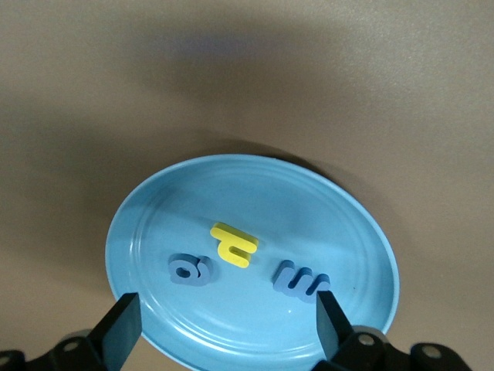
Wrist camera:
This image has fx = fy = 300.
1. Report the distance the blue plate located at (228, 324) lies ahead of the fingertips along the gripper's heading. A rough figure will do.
Approximately 7 cm.
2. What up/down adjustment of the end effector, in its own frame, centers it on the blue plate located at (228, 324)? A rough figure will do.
6 cm down.
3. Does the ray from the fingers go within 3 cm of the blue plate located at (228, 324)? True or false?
false
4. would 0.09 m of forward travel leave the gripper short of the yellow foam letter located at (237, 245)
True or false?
false
